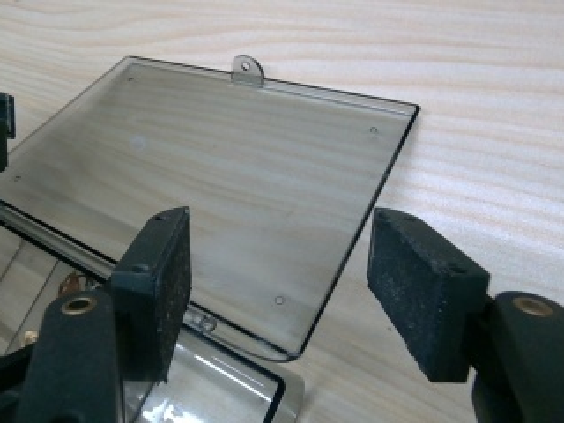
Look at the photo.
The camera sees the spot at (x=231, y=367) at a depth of 15.5 centimeters.
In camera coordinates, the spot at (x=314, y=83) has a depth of 19.9 centimeters.
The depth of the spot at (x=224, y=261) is 17.5 centimeters.
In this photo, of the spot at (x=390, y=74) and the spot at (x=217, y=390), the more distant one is the spot at (x=390, y=74).
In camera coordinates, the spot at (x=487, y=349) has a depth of 6.4 centimeters.
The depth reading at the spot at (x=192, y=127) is 20.9 centimeters.
